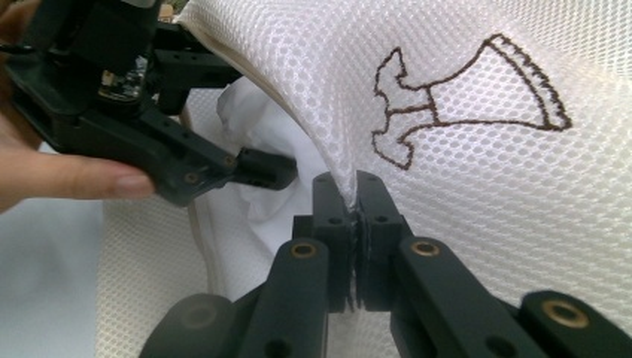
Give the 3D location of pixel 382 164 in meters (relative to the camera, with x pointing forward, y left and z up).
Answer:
(0.156, -0.032, 0.007)

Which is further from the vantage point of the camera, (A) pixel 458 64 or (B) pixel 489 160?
(A) pixel 458 64

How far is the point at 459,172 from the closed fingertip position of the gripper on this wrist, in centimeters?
5.7

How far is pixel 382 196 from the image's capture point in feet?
0.300

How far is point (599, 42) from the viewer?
218 mm

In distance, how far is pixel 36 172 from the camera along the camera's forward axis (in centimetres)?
13.8

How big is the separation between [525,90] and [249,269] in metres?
0.185

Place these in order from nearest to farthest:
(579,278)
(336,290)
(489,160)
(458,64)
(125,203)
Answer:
(336,290), (579,278), (489,160), (458,64), (125,203)

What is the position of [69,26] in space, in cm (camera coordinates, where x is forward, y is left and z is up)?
(11.8, 9.0, 5.6)

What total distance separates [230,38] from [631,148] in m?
0.148

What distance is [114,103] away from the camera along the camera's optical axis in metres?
0.145

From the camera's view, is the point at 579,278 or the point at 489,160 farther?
the point at 489,160

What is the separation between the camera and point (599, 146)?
11.7 centimetres

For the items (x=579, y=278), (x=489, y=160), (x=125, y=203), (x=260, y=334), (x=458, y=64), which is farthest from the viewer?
(x=125, y=203)

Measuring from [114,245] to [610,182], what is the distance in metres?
0.278

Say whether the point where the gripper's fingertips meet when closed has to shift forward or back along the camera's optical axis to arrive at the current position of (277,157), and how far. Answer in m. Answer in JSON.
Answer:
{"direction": "forward", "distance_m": 0.067}

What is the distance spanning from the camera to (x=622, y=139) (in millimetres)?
116

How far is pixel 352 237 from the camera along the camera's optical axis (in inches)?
3.42

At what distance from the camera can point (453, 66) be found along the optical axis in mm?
175

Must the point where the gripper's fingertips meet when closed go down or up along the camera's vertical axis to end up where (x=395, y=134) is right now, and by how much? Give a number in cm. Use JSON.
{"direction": "up", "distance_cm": 2.8}

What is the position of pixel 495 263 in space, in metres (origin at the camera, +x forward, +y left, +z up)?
(0.117, -0.066, -0.031)

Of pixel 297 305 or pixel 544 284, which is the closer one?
pixel 297 305

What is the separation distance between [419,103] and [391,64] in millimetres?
28

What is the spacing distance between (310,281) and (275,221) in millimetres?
139

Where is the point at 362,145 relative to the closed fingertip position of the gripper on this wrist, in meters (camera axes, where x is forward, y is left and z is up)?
(0.049, -0.015, 0.023)

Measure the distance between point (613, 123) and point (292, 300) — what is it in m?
0.143

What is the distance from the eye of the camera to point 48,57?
12.3cm
